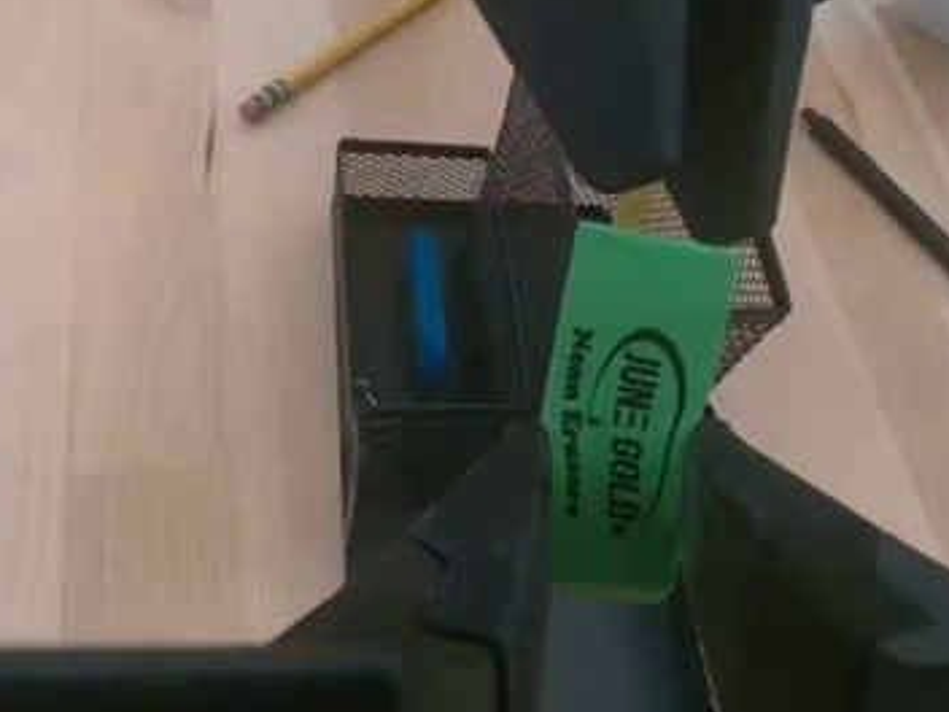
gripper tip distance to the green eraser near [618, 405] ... 0.6 inches
